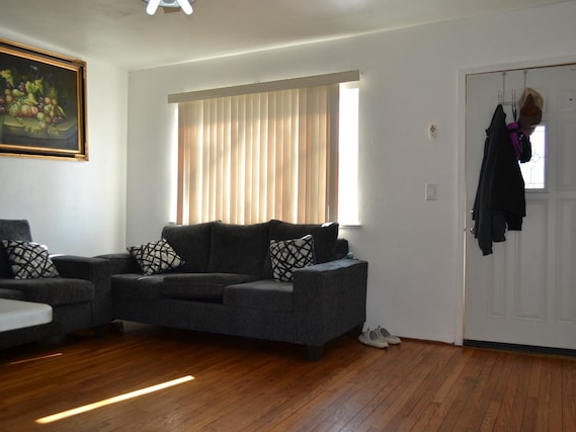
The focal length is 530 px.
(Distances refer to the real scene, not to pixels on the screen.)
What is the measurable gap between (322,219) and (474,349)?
153 centimetres

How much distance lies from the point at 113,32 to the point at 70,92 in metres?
0.88

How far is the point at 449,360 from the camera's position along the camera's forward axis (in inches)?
138

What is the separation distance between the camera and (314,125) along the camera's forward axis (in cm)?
444

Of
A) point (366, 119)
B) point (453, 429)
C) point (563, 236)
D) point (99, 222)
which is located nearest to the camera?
point (453, 429)

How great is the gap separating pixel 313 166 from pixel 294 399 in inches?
85.5

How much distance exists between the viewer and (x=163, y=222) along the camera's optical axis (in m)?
5.30

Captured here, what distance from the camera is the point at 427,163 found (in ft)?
13.1

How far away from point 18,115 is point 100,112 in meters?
0.88

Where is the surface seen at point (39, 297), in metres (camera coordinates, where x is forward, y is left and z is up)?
(3.55, 1.63, -0.54)

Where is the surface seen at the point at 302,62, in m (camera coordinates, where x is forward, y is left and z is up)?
(4.55, -0.12, 1.31)

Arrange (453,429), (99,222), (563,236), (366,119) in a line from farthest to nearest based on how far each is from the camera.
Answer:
(99,222)
(366,119)
(563,236)
(453,429)

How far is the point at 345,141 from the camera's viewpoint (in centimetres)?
444

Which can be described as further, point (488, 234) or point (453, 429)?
point (488, 234)

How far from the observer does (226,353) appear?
3698mm

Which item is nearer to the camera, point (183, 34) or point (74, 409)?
point (74, 409)

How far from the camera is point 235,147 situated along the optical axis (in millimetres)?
4850

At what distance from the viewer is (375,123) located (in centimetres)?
423

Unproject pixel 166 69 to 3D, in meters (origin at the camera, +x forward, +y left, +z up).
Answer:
(5.30, 1.20, 1.45)

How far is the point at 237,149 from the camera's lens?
15.9ft

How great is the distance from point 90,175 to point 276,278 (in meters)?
2.28

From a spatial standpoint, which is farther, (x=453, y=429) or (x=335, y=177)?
(x=335, y=177)

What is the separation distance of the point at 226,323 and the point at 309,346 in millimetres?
650
